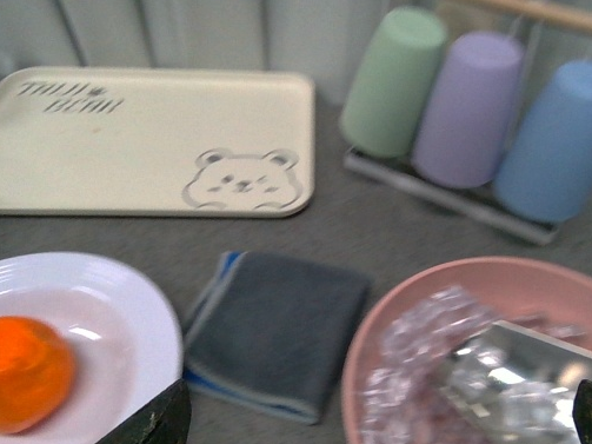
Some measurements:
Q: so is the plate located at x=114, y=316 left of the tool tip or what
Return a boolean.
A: true
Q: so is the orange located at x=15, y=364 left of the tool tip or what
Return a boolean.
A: true
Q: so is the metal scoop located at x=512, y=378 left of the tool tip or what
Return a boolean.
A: false
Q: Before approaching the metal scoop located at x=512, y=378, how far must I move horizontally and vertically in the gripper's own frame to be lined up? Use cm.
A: right: 9.3, then down: 10.8
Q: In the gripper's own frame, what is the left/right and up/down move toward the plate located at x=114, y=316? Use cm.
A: left: 17.5, then down: 12.7
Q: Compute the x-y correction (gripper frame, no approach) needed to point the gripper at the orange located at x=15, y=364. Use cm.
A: left: 20.0, then down: 11.1
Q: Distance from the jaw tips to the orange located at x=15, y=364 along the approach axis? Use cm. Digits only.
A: 14.2
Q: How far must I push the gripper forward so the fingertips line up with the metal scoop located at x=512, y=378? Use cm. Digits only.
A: 12.8
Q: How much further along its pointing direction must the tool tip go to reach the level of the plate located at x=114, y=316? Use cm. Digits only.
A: 21.9
